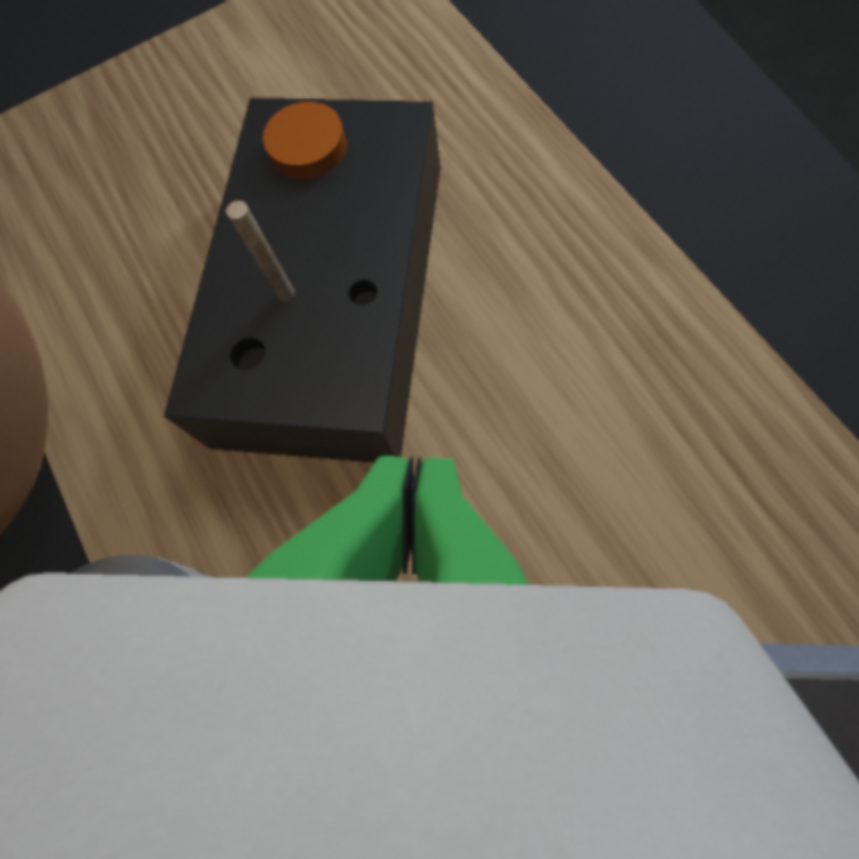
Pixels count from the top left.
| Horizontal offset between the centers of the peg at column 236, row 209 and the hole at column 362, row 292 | 3.3 cm |
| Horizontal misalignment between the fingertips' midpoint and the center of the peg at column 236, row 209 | 13.1 cm |
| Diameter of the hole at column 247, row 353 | 1.5 cm |
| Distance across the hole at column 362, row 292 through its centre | 1.3 cm |
